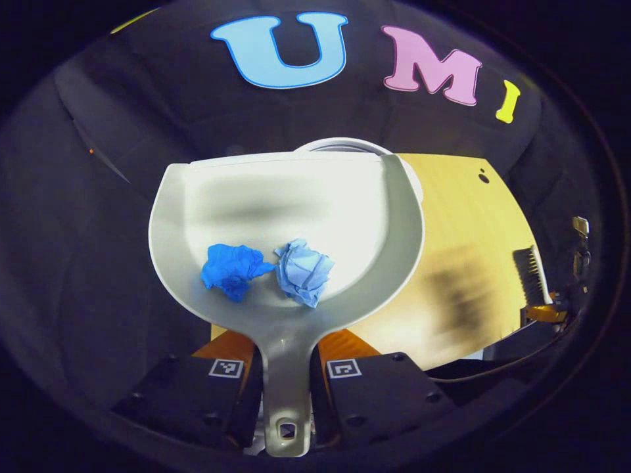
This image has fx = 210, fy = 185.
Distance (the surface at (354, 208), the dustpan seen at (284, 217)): 0.054 meters
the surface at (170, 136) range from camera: 0.348 meters
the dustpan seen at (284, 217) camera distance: 0.154 meters
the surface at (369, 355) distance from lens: 0.085 meters
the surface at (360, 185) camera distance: 0.162 meters
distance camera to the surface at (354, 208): 0.161 meters
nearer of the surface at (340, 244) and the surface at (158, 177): the surface at (340, 244)
